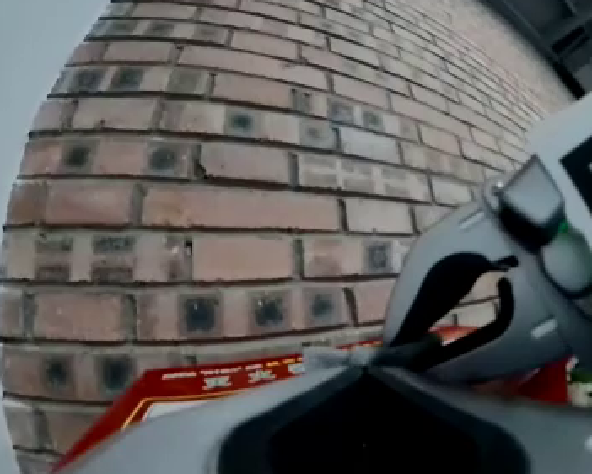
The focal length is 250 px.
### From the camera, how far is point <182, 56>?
33.7 cm

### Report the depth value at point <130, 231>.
26.5 cm

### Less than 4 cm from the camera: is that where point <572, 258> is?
No

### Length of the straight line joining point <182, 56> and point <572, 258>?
48.1 cm

